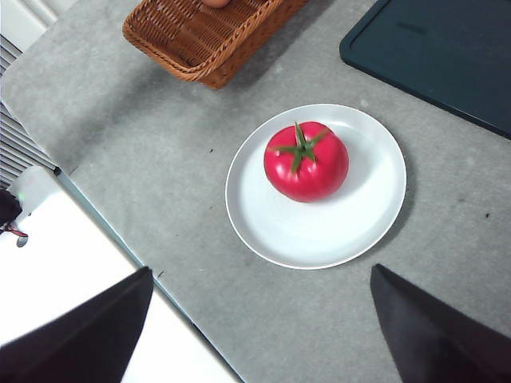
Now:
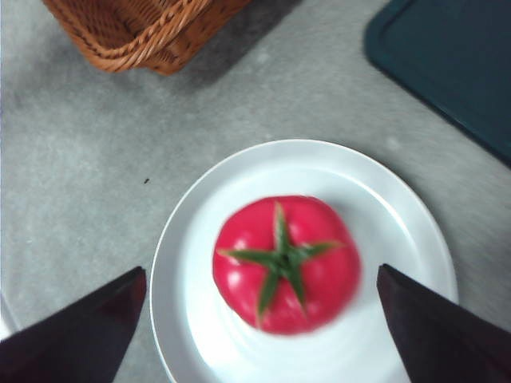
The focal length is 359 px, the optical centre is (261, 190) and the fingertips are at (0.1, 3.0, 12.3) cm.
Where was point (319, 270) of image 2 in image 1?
[322, 149]
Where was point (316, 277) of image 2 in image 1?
[321, 153]
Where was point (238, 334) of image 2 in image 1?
[281, 217]
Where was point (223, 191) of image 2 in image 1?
[263, 144]
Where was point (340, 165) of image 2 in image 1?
[333, 116]
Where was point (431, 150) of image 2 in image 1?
[386, 102]
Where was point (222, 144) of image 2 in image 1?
[259, 121]
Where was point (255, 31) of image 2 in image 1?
[272, 56]
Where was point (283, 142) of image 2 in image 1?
[298, 109]
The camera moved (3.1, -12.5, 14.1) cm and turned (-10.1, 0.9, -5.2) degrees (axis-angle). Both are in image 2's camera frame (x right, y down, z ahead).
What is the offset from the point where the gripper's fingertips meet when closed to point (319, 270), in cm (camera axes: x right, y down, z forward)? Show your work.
In image 1: (322, 149)
Lens distortion: small
Corrected for the turn = (322, 149) rotated by (10.1, -0.9, 5.2) degrees = (325, 89)
Parallax in y = 89 - 270 = -181 px
Pixels from centre = 89 - 190 = -101 px
Depth = (focal length * move down - pixels from centre * move ahead) / parallax = (359 * (-12.5) - (-101) * 14.1) / (-181) = (-4487.5 - (-1424.1)) / (-181) = -3063.4 / (-181) = 16.9 cm
Right of the camera = (x - centre x) * depth / focal length = (319 - 261) * 16.9 / 359 = 2.7 cm
Down from the camera = (y - centre y) * depth / focal length = (270 - 190) * 16.9 / 359 = 3.8 cm
From the fingertips = (right, down, depth) - fingertips = (2.7, 3.8, 16.9) - (0.1, 3.0, 12.3) = (2.6, 0.8, 4.6) cm
Is that point where the fingertips would close? no
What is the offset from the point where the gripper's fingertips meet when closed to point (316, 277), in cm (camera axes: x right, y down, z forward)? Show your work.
In image 1: (321, 153)
Lens distortion: small
Corrected for the turn = (321, 153) rotated by (10.1, -0.9, 5.2) degrees = (323, 93)
Parallax in y = 93 - 277 = -184 px
Pixels from centre = 93 - 190 = -97 px
Depth = (focal length * move down - pixels from centre * move ahead) / parallax = (359 * (-12.5) - (-97) * 14.1) / (-184) = (-4487.5 - (-1367.7)) / (-184) = -3119.8 / (-184) = 17.0 cm
Right of the camera = (x - centre x) * depth / focal length = (316 - 261) * 17.0 / 359 = 2.6 cm
Down from the camera = (y - centre y) * depth / focal length = (277 - 190) * 17.0 / 359 = 4.1 cm
From the fingertips = (right, down, depth) - fingertips = (2.6, 4.1, 17.0) - (0.1, 3.0, 12.3) = (2.5, 1.1, 4.7) cm
Is that point where the fingertips would close? no
